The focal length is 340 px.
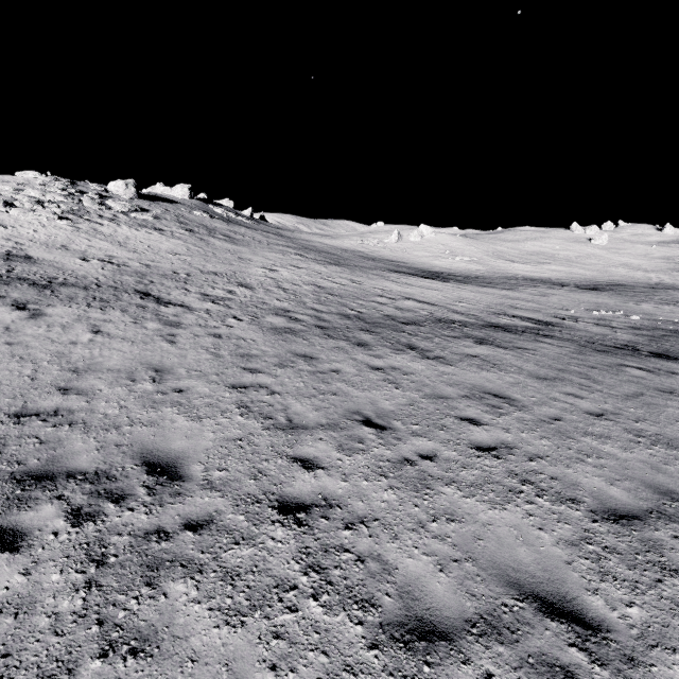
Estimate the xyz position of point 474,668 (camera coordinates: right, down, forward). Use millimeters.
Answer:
(1349, 3284, 3385)

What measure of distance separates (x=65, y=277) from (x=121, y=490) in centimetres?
1659

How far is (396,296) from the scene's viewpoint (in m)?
21.4

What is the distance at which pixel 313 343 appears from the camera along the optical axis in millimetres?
12062

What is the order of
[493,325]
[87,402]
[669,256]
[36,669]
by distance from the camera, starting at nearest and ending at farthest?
[36,669] < [87,402] < [493,325] < [669,256]

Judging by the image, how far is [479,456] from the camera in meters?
6.66

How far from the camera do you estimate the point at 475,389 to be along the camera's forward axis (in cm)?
956

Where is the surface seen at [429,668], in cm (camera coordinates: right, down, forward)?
(89, 325, 335)

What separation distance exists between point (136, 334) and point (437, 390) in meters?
9.74

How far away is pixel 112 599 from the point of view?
3695mm

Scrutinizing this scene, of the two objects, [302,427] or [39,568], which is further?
[302,427]

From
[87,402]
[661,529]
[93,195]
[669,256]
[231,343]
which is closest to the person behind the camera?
[661,529]

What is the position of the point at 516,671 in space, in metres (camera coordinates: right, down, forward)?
(1.77, 3.32, 3.40)

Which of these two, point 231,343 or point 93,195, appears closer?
point 231,343

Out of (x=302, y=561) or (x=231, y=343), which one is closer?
(x=302, y=561)

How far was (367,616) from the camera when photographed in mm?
3754

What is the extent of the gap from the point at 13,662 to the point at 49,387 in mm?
6115

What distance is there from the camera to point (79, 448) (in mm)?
5918

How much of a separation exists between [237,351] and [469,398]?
6990 millimetres

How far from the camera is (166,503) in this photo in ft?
16.3

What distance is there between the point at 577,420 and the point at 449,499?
502 cm

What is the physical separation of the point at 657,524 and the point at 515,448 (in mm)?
2273

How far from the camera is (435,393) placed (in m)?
9.15
